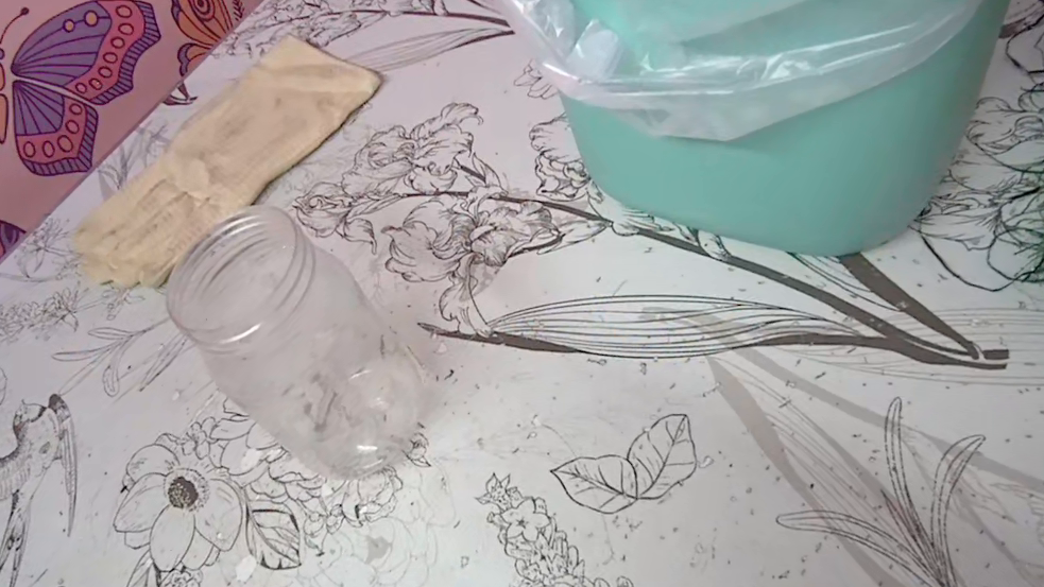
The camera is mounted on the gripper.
A ruler laid along the jar would read about 13 cm.
Measured across, the jar comes to 7 cm.
Depth comparison of the teal bin at <829, 182> and the beige glove: the farther is the beige glove.
